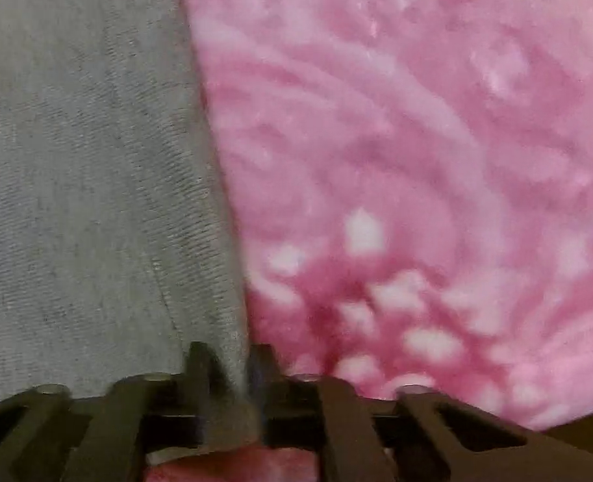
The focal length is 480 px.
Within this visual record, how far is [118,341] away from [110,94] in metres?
0.084

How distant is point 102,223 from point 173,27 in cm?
7.5

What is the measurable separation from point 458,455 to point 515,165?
0.446 feet

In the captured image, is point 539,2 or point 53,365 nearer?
point 53,365

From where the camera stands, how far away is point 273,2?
0.578 feet

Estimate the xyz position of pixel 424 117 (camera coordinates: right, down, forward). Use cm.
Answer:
(4.9, -4.6, 17.2)

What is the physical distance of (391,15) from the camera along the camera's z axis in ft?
0.578

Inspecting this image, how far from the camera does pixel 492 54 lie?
0.175 metres

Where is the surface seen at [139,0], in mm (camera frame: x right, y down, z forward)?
(-56, -90, 156)

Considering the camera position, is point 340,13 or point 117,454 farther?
point 340,13

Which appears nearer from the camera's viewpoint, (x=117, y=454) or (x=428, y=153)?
(x=117, y=454)

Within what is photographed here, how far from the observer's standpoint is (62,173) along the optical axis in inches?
5.96

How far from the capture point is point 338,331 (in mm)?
166

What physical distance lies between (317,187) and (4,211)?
114 mm

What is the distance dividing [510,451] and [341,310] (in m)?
0.103

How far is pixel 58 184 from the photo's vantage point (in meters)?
0.151

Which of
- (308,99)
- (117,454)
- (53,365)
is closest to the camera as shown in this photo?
(117,454)

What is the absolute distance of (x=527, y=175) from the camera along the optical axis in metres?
0.172

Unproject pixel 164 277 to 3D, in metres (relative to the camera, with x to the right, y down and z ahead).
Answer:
(-0.042, 0.012, 0.149)

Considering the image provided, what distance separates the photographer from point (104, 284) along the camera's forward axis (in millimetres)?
148

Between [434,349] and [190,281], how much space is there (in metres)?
0.089

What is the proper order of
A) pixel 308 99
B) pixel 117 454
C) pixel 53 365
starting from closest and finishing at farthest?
pixel 117 454 < pixel 53 365 < pixel 308 99

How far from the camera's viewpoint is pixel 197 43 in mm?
168
